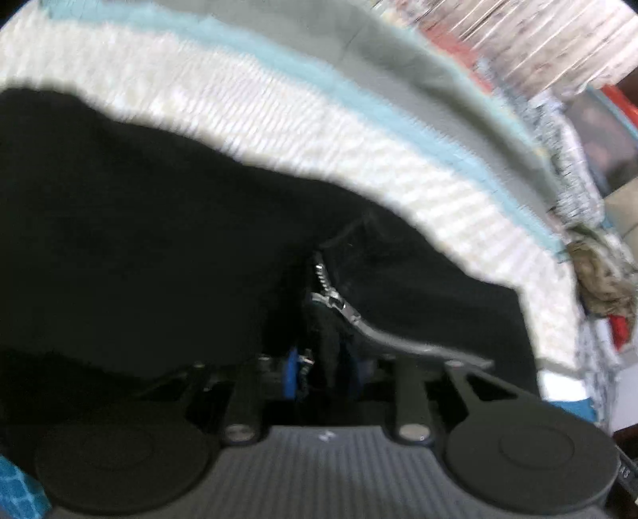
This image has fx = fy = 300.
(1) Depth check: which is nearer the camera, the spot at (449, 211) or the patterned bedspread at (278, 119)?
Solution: The patterned bedspread at (278, 119)
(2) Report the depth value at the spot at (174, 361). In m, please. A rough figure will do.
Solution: 0.14 m
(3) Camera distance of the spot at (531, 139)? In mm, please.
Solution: 604 mm
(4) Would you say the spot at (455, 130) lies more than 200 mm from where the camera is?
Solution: Yep
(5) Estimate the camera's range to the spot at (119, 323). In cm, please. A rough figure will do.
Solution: 13 cm
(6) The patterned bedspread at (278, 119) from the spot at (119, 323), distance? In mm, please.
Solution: 234 mm
